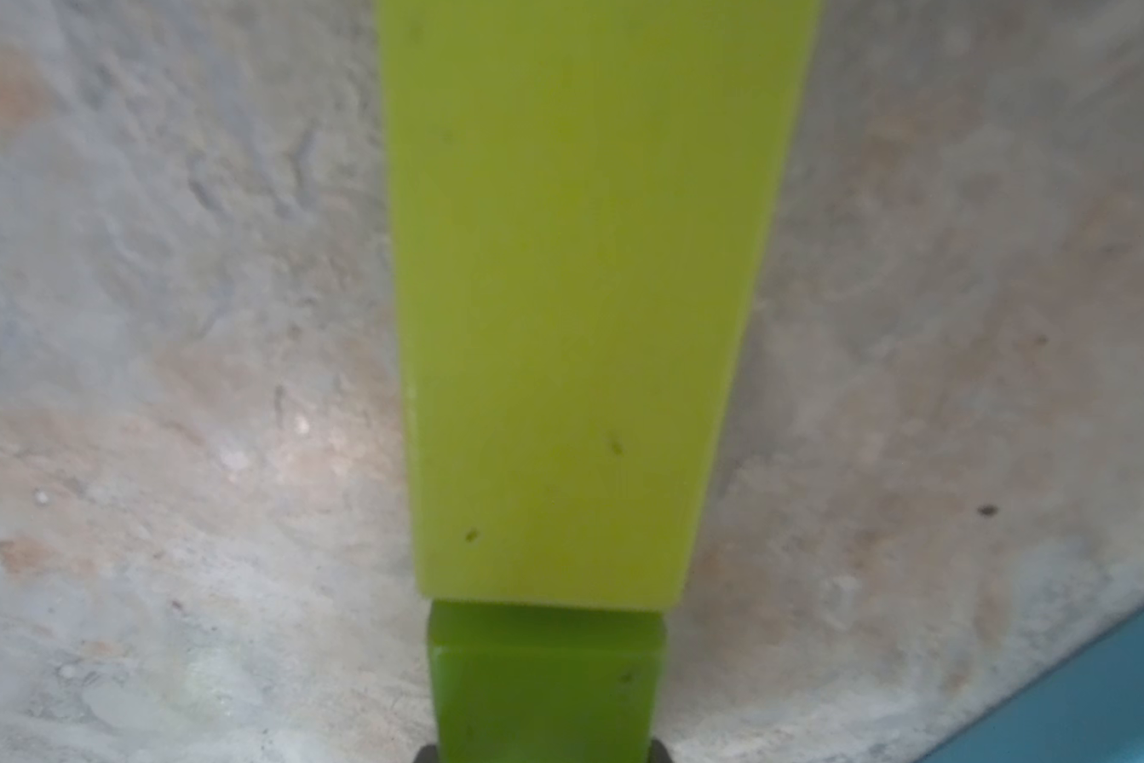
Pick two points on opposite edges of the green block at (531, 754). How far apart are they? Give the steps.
Physical size ≈ 2.7 cm
Endpoints: (439, 749), (645, 761)
Size in pixels = √((645 - 439)² + (761 - 749)²) = 206 px
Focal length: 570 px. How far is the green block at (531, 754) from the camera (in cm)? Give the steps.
Distance from the camera = focal length · physical size / size in pixels = 570 · 2.7 / 206 = 7.5 cm
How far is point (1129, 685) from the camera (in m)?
0.081
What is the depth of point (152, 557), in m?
0.084
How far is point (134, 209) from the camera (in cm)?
6.0
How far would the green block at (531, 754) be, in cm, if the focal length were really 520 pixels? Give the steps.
Distance from the camera = focal length · physical size / size in pixels = 520 · 2.7 / 206 = 6.8 cm
